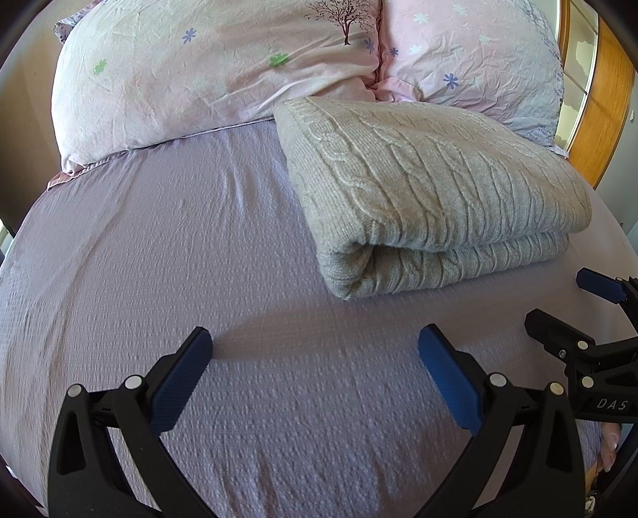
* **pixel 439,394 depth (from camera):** 3.7 in
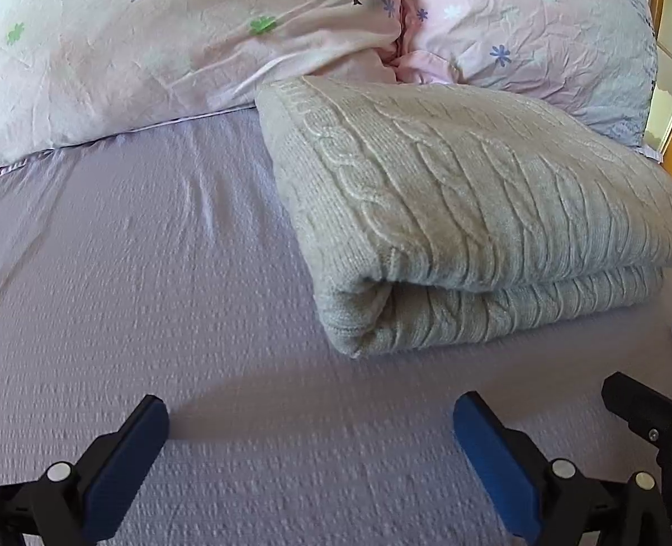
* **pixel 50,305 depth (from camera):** 5.1 in
